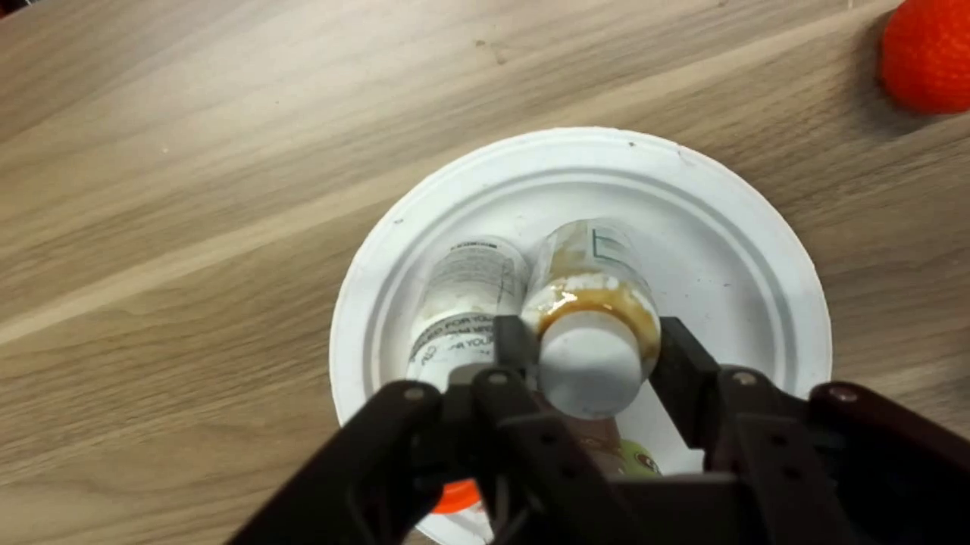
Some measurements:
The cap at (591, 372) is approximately 2.7 centimeters in width.
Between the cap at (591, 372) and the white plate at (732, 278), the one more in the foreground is the cap.
